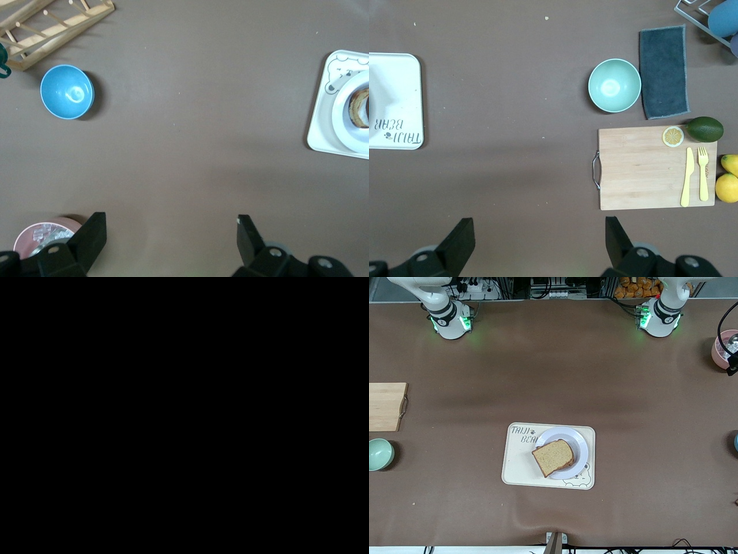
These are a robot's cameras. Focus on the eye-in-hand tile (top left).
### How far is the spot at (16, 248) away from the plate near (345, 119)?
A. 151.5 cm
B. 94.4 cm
B

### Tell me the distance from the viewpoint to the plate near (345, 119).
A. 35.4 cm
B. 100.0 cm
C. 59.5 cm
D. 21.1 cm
C

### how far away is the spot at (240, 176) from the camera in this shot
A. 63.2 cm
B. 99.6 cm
A

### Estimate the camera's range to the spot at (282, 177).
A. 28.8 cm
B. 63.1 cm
B

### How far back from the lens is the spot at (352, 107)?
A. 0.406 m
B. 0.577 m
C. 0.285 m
B

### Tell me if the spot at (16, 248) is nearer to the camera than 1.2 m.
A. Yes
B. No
A

